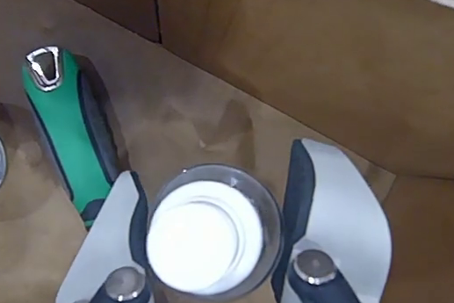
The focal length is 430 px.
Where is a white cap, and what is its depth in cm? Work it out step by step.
Position in the image: (204, 234)
Edges: (193, 294), (218, 181)
Apparent span = √((218 - 193)² + (294 - 181)²) = 116 px
True span ≈ 2.5 cm
Distance = focal length × true span / apparent span = 430 × 2.5 / 116 = 9.3 cm
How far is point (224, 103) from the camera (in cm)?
22.1
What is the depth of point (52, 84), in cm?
19.3
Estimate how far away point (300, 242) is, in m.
0.090
